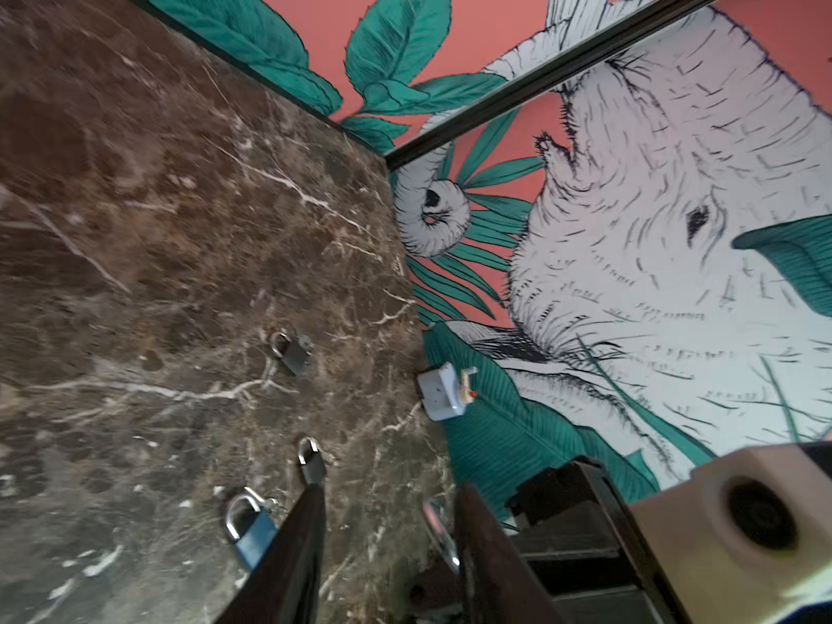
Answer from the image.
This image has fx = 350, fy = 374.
In standard image coordinates, where y grows downward, which of the black padlock located at (286, 347) or the small blue padlock located at (251, 527) has the smaller y value?
A) the small blue padlock
B) the black padlock
B) the black padlock
If you swept your gaze across the photo from one side edge to the other, which edge, right or left, should you start from to reach the small blue padlock located at (251, 527) as late as possible?
A) left
B) right
B) right
